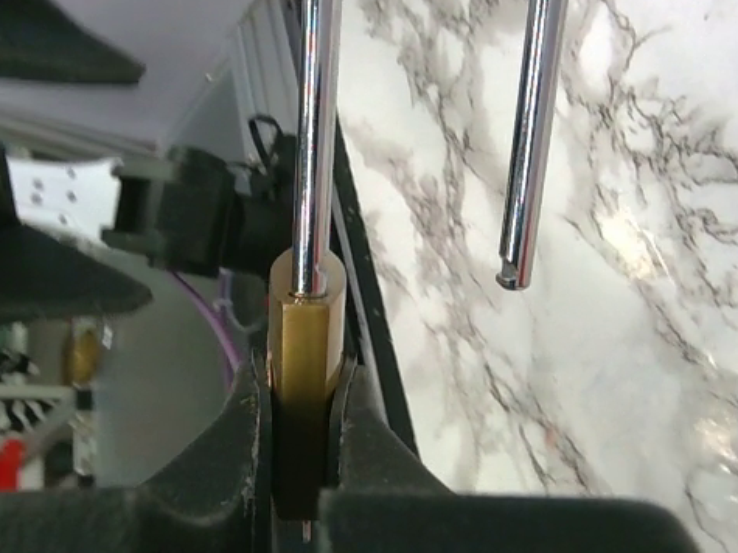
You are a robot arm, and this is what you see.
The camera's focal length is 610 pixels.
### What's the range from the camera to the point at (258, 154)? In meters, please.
That's 0.567 m.

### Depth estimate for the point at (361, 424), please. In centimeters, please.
The point at (361, 424) sits about 10.1 cm away.

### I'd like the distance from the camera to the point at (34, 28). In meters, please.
0.175 m, roughly.

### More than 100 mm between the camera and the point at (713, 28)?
yes

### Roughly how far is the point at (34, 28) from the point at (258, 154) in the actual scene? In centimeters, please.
About 39.3 cm apart.

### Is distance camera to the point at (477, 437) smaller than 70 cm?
yes

